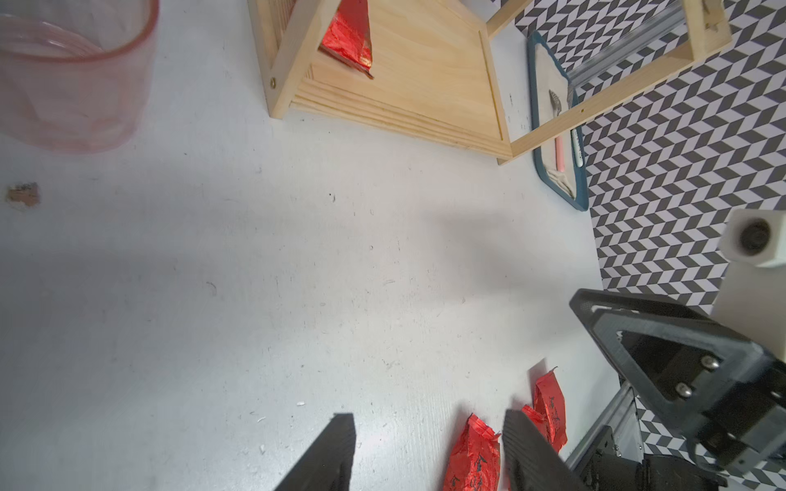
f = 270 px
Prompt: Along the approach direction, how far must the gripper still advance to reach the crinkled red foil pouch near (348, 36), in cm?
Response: 18.7

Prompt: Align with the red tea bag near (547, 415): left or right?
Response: right

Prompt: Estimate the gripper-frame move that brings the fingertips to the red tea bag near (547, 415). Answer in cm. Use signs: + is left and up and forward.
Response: -16.9, -23.8, 17.5

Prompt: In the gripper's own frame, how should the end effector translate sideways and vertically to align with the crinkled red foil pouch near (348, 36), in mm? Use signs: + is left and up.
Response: 50, 136

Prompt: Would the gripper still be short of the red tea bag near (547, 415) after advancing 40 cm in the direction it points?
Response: No

